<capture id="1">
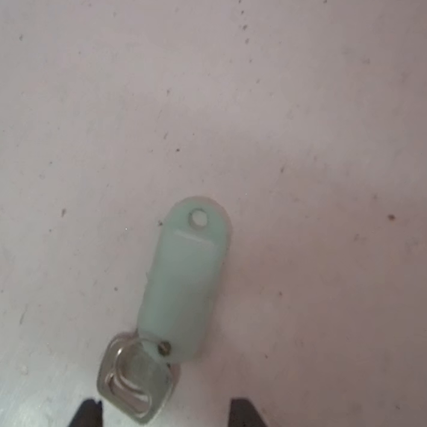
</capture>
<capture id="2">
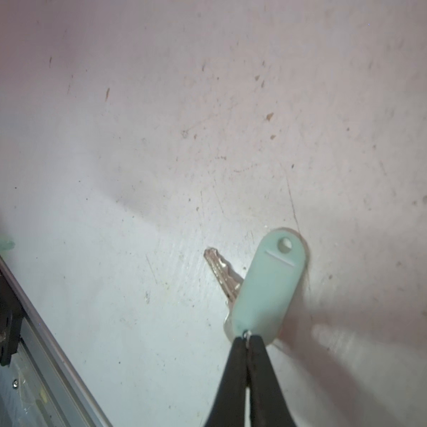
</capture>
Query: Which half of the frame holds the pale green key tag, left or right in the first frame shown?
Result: left
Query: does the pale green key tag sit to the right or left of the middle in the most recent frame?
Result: right
